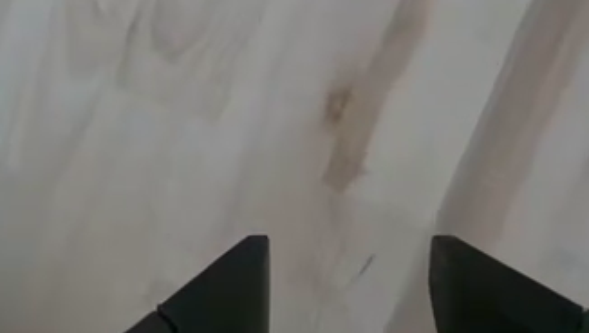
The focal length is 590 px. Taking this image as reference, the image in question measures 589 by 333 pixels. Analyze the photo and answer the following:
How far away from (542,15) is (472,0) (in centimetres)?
2.8

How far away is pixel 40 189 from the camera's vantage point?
0.23 m

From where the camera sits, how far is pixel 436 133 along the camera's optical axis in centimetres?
22.9

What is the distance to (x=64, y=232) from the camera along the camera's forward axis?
0.23m

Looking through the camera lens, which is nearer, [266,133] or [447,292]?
[447,292]

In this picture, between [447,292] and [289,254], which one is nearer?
[447,292]

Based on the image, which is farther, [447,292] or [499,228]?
[499,228]

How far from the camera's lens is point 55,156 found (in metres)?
0.23

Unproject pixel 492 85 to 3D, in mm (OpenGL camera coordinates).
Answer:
(78, 32, -229)

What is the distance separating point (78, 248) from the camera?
232 millimetres

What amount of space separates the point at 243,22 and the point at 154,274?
0.10m

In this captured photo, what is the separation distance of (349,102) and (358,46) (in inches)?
0.87

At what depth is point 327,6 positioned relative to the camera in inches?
9.00

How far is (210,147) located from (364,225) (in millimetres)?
68

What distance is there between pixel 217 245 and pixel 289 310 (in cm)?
3.8

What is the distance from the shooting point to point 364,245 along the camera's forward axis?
0.757 feet

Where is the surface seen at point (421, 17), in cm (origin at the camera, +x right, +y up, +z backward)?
(5.0, 5.8, -22.8)

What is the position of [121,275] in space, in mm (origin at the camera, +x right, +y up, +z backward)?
(-68, -43, -232)

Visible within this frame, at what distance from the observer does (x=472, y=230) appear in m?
0.23

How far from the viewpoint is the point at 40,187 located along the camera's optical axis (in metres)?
0.23

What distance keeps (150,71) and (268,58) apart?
4.6 cm
